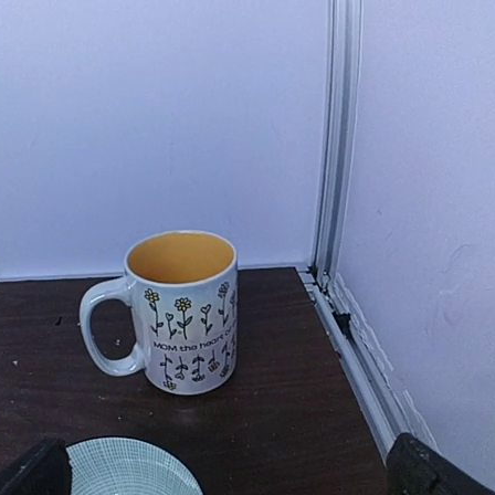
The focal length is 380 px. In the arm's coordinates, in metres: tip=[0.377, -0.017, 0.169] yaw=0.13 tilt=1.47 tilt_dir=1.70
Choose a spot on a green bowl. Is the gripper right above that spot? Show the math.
Green bowl: at (130, 485)
Going straight down, the gripper lands: below the image
Gap right in the image ≈ -0.059 m
Gap up in the image ≈ 0.054 m
Image right, in the arm's axes = (cos(yaw), sin(yaw)) = (cos(0.13), sin(0.13)) = (0.992, 0.130)
Image up, in the arm's axes = (-sin(yaw), cos(yaw)) = (-0.130, 0.992)
Move = gap right * image right + gap up * image up = -0.059 * (0.992, 0.130) + 0.054 * (-0.130, 0.992) = (-0.066, 0.046) m
Target = tip + move = (0.377, -0.017) + (-0.066, 0.046) = (0.311, 0.029) m
Distance to move = sqrt((-0.066)^2 + 0.046^2) = 0.080 m
Lined up (within 0.02 m)? 0.080 >= 0.02, so no
